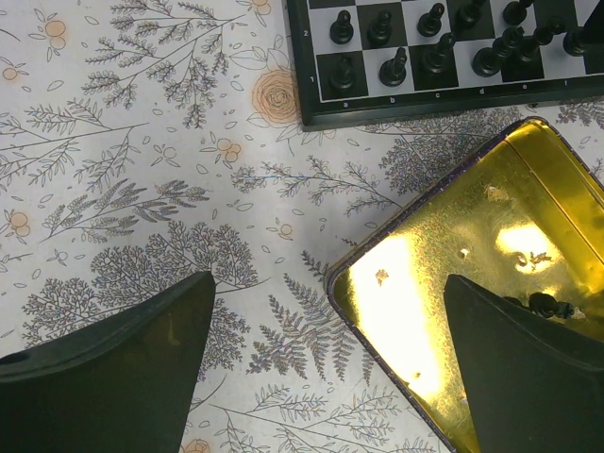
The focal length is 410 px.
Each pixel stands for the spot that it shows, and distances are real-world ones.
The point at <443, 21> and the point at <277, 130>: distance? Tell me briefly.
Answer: Approximately 0.137m.
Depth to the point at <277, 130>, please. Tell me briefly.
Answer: 0.285m from the camera.
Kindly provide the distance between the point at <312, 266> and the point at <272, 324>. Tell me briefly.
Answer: Approximately 0.048m.
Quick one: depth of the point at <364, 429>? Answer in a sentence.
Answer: That's 0.273m.
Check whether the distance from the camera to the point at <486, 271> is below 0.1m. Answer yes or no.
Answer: no
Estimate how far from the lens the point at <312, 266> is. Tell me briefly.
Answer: Roughly 0.280m from the viewpoint.
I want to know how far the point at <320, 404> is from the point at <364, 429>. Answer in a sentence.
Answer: The distance is about 0.036m.
